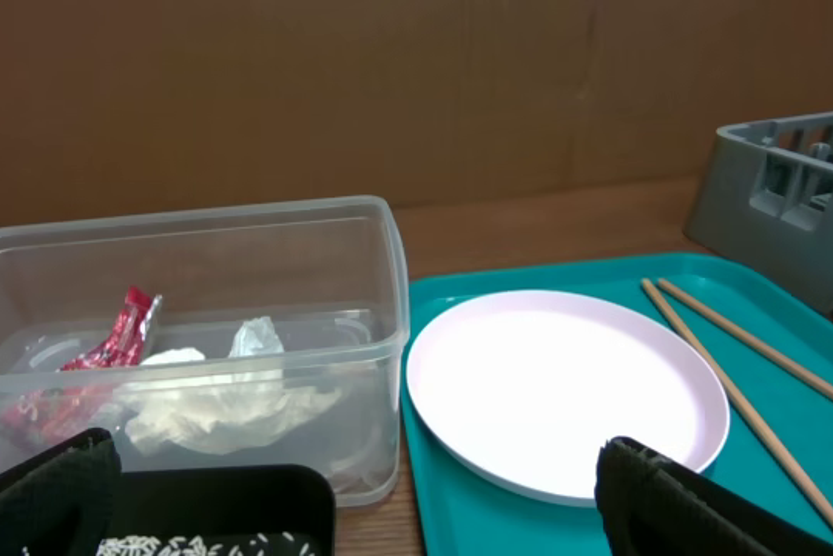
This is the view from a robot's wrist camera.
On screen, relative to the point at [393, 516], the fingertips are higher.
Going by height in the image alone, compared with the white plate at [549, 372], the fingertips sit lower.
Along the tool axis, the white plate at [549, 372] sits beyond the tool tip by 8.2 inches.
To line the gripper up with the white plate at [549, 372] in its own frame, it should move 5.1 inches right and 5.3 inches down.
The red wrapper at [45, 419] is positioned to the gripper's left.
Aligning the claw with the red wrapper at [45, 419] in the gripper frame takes 5.9 inches left and 3.6 inches down.
